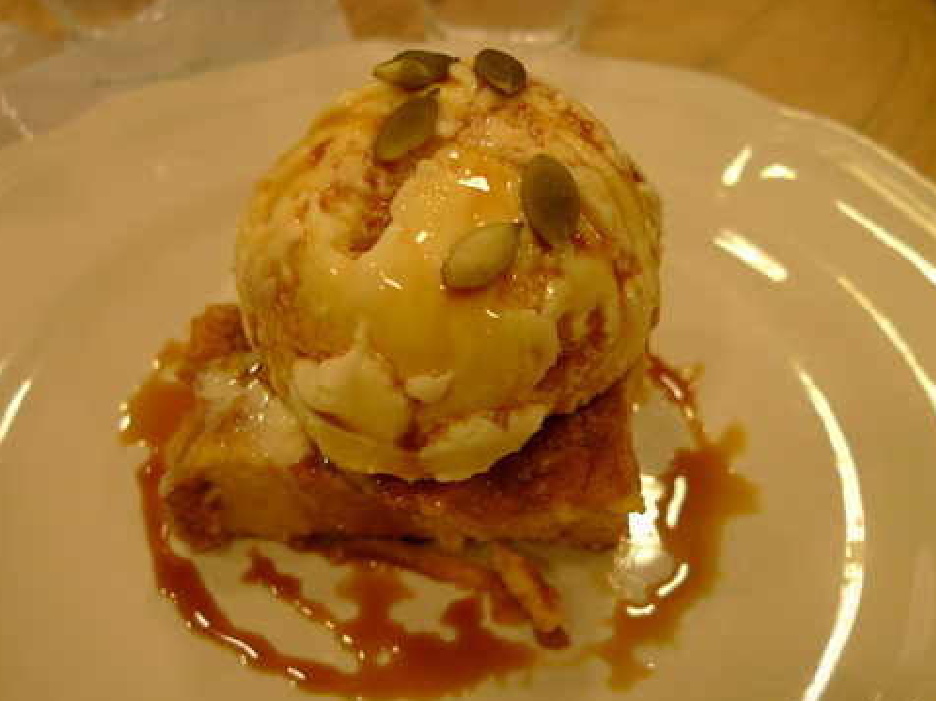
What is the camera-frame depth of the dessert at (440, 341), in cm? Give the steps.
Edge pixels: (433, 51), (433, 577)
Physical size parallel to the image plane ≈ 9.4 cm
Size in pixels = 577 - 51 = 526 px
Focal length ≈ 810 px
Distance from the camera = focal length · physical size / size in pixels = 810 · 9.4 / 526 = 14.5 cm
